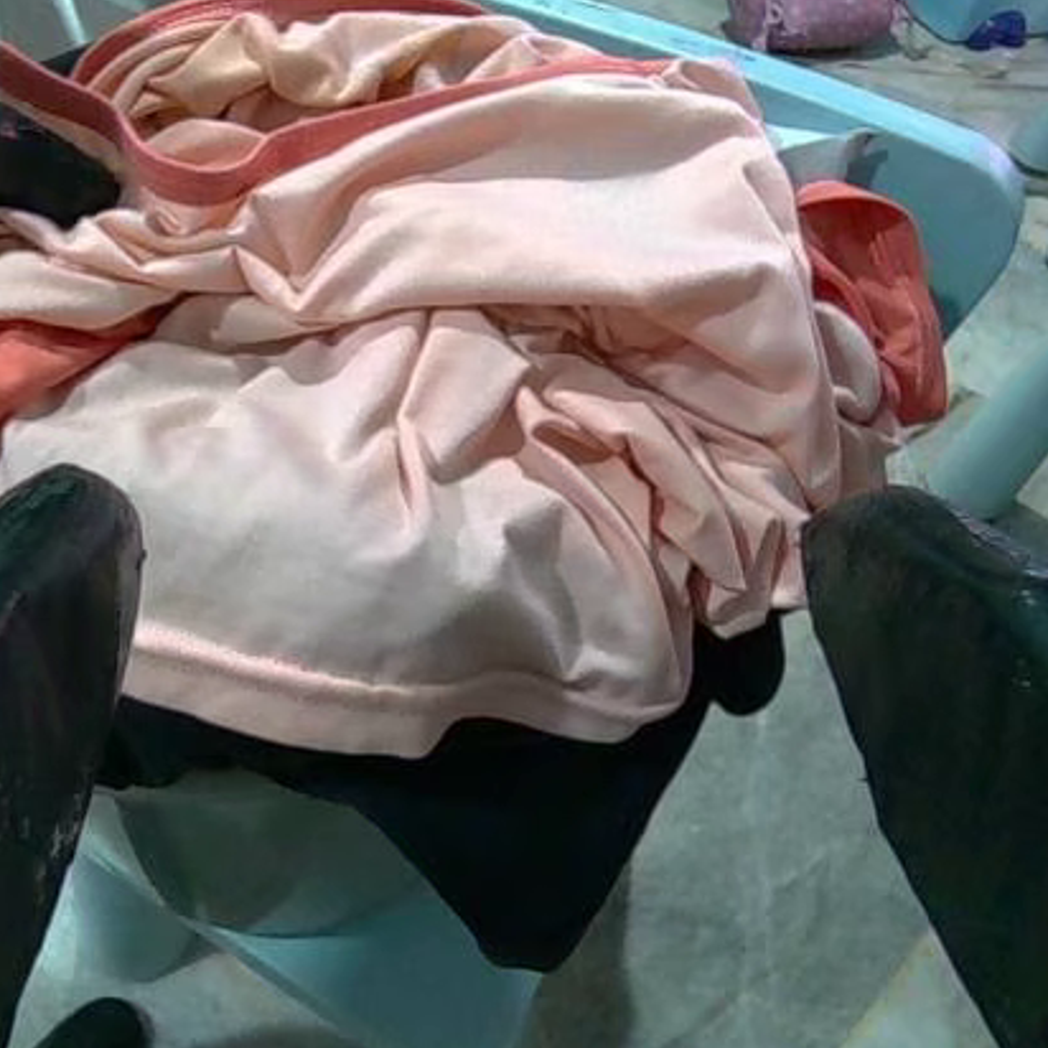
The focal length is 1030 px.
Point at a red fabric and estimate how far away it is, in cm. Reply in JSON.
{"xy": [866, 250], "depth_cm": 36.0}
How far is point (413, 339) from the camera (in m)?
0.27
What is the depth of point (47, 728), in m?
0.08
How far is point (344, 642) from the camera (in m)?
0.22
